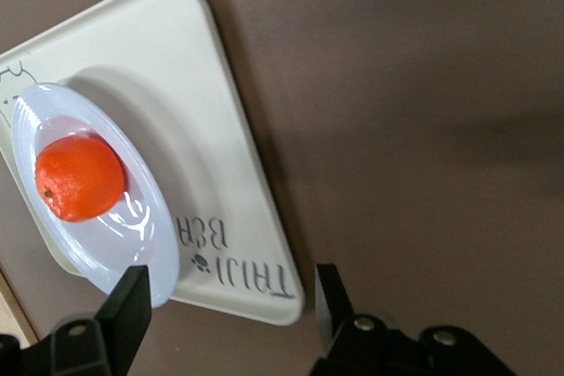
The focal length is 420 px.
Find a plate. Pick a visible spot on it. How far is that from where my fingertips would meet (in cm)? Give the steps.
Where the fingertips would meet: at (232, 280), depth ≈ 16.4 cm
Plate: at (131, 234), depth ≈ 41.7 cm
Forward = object depth − fingertip depth = 41.7 − 16.4 = 25.3 cm
Right of the fingertips ≈ -11.7 cm
Down from the fingertips ≈ 4.7 cm
Straight-line distance = √(forward² + right² + down²) = √(25.3² + (-11.7)² + 4.7²) = 28.3 cm
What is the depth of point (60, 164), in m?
0.34
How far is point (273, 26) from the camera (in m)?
0.24
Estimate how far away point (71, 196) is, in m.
0.34
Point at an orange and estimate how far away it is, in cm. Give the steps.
Position in the image: (80, 177)
Opposite edges: (60, 139), (98, 215)
Size in pixels = √((98 − 60)² + (215 − 139)²) = 85 px
Physical size ≈ 7.1 cm
Depth = focal length × physical size / size in pixels = 420 × 7.1 / 85 = 35.1 cm
